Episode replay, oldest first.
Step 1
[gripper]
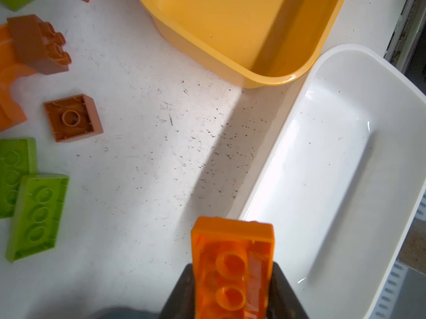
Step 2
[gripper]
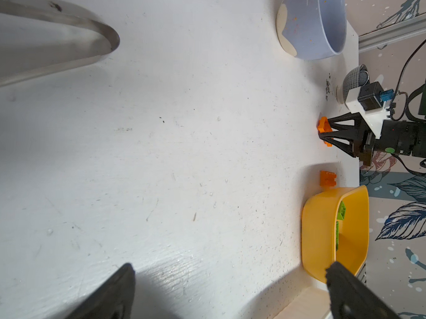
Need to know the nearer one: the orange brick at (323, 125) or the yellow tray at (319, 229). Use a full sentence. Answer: In this photo, of the orange brick at (323, 125) and the yellow tray at (319, 229), the one closer to the camera is the yellow tray.
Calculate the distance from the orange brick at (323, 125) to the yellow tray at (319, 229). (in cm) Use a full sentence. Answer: In the real scene, the orange brick at (323, 125) and the yellow tray at (319, 229) are separated by 20.0 cm, point to point.
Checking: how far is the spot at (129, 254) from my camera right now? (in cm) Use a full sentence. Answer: From the viewpoint of this photo, the spot at (129, 254) is 18.1 cm away.
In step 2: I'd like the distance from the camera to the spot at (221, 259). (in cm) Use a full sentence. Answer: From where the picture was taken, the spot at (221, 259) is about 25.0 cm away.
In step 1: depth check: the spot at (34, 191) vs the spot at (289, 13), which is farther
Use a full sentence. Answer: Comparing the spot at (34, 191) with the spot at (289, 13), the object at greater depth is the spot at (289, 13).
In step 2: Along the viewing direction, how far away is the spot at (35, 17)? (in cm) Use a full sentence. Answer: From the look of it, the spot at (35, 17) is 14.0 cm from the camera.
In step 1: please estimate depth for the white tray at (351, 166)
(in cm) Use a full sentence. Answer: Along the camera's viewing axis, the white tray at (351, 166) is 24.6 cm out.
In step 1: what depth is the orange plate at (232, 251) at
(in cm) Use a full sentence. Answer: The camera is separated from the orange plate at (232, 251) by 7.9 cm.
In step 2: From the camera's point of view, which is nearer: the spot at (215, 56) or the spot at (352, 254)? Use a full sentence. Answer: Of the spot at (352, 254) and the spot at (215, 56), the one nearer the lens is the spot at (215, 56).
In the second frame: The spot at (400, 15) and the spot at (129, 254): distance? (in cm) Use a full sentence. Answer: Measured point to point, the spot at (400, 15) and the spot at (129, 254) are 86.4 cm apart.
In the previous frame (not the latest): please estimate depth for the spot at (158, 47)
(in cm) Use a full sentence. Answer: The distance from the camera to the spot at (158, 47) is 21.0 cm.
